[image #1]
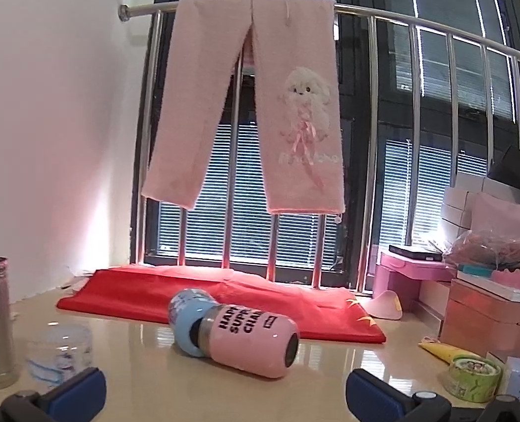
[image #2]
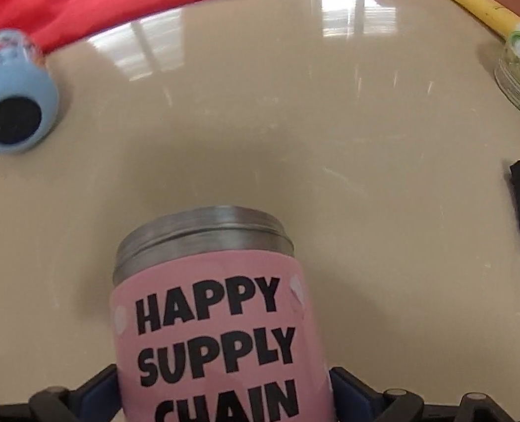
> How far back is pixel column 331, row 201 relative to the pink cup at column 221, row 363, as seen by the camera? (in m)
0.119m
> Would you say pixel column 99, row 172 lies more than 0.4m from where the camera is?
no
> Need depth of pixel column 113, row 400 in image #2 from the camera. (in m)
0.104m
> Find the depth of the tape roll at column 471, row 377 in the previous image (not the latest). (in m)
0.379m
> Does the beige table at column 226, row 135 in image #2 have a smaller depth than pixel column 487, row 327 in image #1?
yes
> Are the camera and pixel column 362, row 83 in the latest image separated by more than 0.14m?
yes
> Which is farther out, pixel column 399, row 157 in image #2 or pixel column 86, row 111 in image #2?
pixel column 86, row 111 in image #2
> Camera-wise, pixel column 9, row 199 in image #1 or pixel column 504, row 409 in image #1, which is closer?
pixel column 504, row 409 in image #1
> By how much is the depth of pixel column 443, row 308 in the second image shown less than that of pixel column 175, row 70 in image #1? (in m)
0.792m
